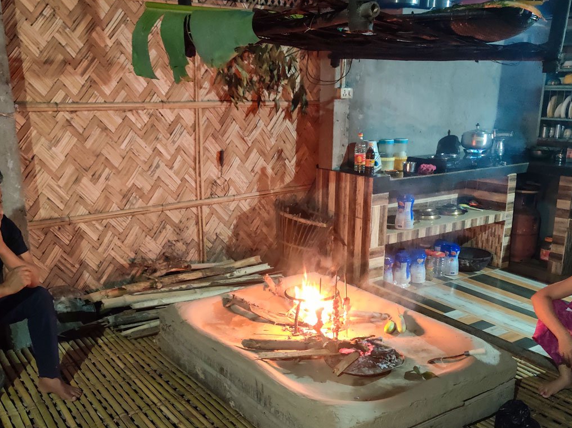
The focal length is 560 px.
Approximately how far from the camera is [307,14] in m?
2.25

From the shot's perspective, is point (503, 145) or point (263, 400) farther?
point (503, 145)

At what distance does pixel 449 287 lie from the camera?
19.1 ft

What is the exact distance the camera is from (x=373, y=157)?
5530 mm

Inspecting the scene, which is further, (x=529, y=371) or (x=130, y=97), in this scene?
(x=130, y=97)

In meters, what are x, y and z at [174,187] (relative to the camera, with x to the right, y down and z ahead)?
(-1.00, -0.24, 5.07)

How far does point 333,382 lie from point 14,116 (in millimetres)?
2901

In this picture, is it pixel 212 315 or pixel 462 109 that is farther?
pixel 462 109

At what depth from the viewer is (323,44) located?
118 inches

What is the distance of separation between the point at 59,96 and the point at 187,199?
1.41 m

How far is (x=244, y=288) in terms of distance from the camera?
421cm

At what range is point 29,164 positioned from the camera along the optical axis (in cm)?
426

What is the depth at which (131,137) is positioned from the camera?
4.75 metres

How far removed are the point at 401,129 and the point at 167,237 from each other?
9.22 ft

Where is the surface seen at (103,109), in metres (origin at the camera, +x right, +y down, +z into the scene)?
(-1.47, -0.84, 4.56)

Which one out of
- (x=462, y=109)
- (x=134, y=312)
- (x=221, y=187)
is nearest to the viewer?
(x=134, y=312)

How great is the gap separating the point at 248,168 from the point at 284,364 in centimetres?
274

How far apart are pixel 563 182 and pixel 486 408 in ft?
12.4

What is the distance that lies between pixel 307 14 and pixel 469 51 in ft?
4.41

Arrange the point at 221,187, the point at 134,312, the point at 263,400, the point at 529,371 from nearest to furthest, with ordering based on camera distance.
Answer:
the point at 263,400 → the point at 529,371 → the point at 134,312 → the point at 221,187

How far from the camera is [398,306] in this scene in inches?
151

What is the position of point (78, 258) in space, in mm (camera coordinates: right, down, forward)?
(-1718, 369, 4624)

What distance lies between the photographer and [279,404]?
2.77 metres
